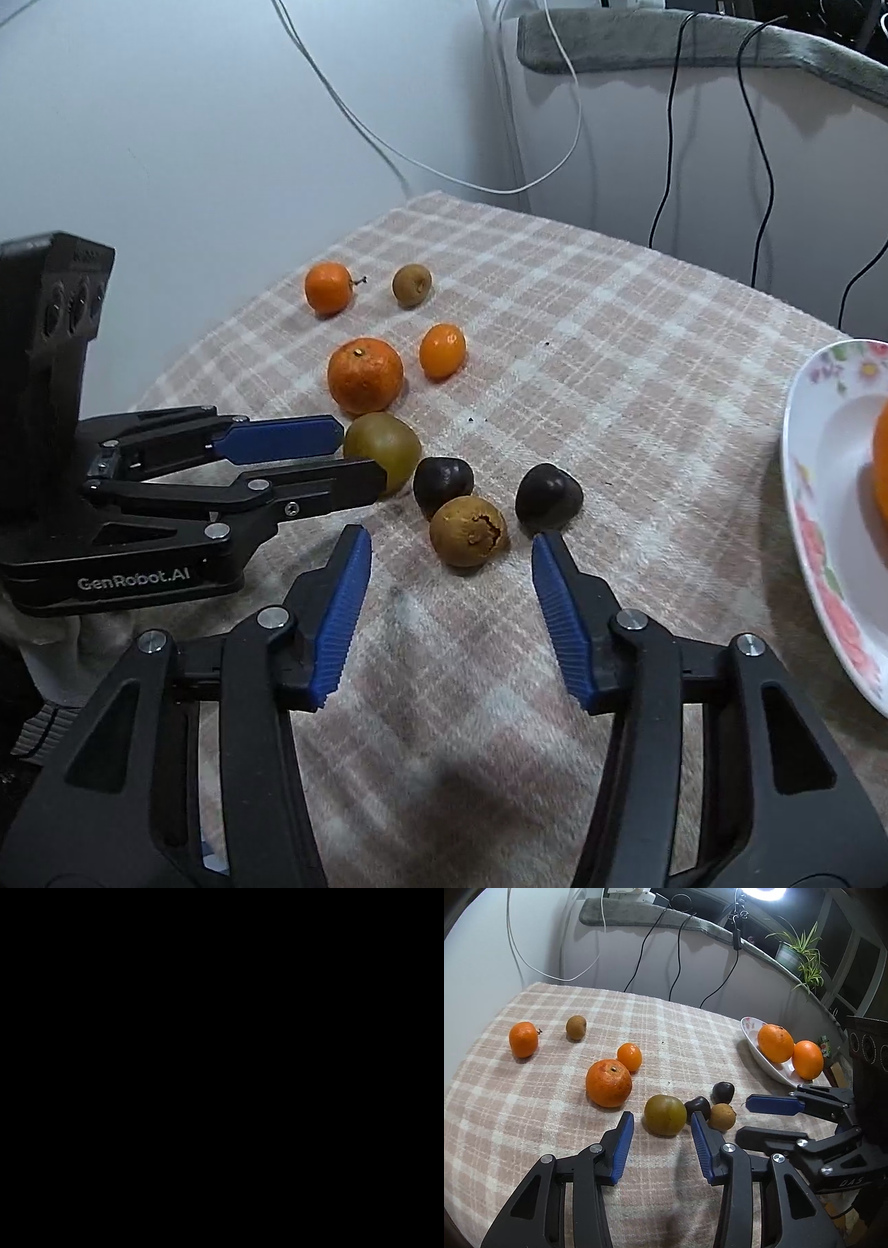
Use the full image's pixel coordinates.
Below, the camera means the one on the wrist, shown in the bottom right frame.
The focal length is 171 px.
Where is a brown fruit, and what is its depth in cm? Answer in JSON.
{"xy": [576, 1027], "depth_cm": 16.0}
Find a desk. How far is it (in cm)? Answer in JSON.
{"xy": [527, 1136], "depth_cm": 9.0}
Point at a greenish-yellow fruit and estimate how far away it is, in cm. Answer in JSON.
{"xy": [665, 1114], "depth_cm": 11.7}
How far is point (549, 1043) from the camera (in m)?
0.157
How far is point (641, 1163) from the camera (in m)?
0.110
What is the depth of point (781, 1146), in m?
0.082
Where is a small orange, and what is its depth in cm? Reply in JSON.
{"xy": [629, 1057], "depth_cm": 15.8}
